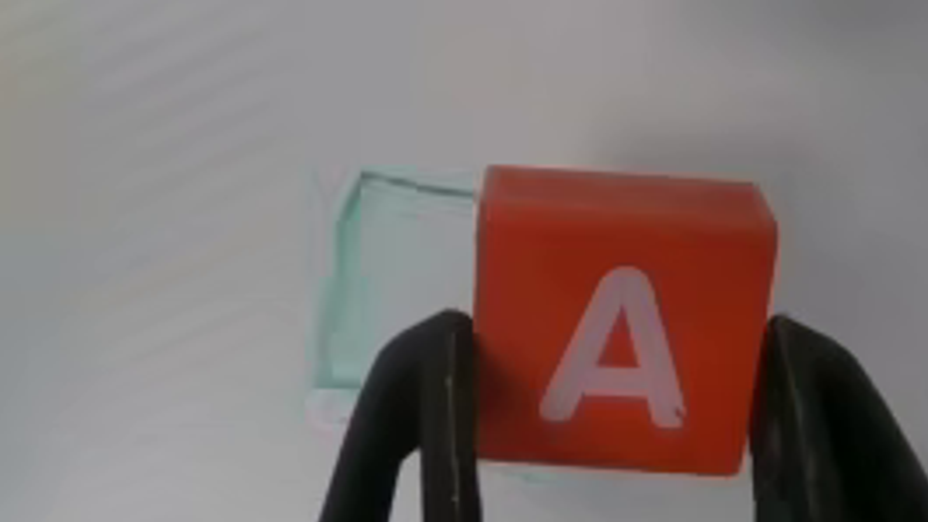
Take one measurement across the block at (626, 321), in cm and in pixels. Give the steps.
Real size ≈ 3.0 cm
Endpoints: (475, 312), (762, 330)
Apparent size = √((762 - 475)² + (330 - 312)²) = 288 px
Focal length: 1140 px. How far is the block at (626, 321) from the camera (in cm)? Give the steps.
Distance from the camera = focal length × real size / apparent size = 1140 × 3.0 / 288 = 11.9 cm
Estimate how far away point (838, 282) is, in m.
0.181
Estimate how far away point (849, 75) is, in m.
0.164
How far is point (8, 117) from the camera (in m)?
0.172
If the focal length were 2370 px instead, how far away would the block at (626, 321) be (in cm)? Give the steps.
Distance from the camera = focal length × real size / apparent size = 2370 × 3.0 / 288 = 24.7 cm
